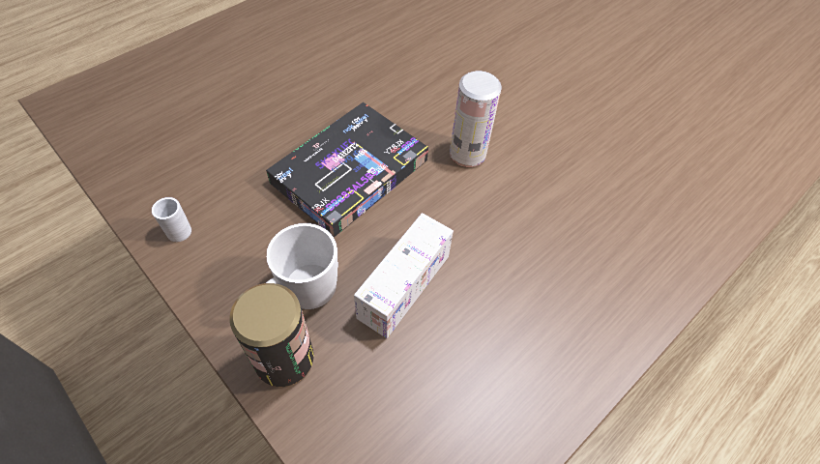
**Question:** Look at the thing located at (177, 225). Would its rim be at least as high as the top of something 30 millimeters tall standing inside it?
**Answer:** Yep

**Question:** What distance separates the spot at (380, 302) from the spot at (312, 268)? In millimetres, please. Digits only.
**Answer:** 129

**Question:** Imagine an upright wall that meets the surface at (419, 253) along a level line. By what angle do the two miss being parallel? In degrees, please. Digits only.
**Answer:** 90

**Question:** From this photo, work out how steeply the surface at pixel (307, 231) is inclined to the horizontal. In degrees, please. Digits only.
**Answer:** 87

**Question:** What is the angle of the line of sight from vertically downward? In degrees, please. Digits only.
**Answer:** 34

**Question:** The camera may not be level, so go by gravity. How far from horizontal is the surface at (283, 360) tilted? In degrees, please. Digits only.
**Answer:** 90

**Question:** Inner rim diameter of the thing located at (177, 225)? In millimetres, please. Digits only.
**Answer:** 28

